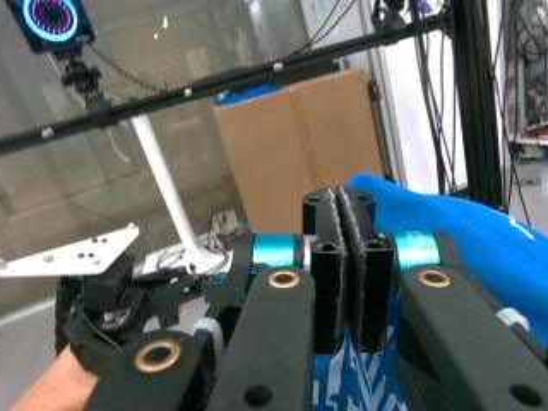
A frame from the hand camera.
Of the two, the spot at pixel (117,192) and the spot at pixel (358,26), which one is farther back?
The spot at pixel (117,192).
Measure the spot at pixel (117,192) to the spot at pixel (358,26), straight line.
1.71m.
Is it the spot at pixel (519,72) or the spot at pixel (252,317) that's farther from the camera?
The spot at pixel (519,72).
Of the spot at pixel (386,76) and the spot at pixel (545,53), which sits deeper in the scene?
The spot at pixel (545,53).
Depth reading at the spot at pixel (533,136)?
2.36m.
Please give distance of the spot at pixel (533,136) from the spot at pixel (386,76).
1.40m.
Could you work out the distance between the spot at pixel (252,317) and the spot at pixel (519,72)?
3.10m.
